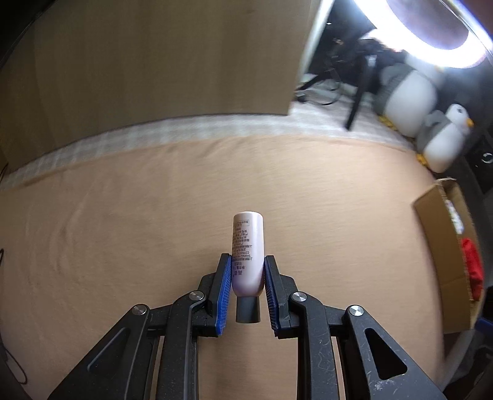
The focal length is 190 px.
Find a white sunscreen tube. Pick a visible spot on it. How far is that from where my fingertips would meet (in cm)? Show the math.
Where the fingertips would meet: at (247, 258), depth ≈ 13.1 cm
White sunscreen tube: at (247, 268), depth ≈ 10.3 cm
Ahead = object depth - fingertip depth = 10.3 - 13.1 = -2.8 cm
Right of the fingertips ≈ 0.0 cm
Down from the fingertips ≈ -0.2 cm
Straight-line distance = √(ahead² + right² + down²) = √((-2.8)² + 0.0² + (-0.2)²) = 2.8 cm
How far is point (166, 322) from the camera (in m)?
0.063
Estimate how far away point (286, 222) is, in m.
0.169
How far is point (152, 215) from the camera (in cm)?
15.1
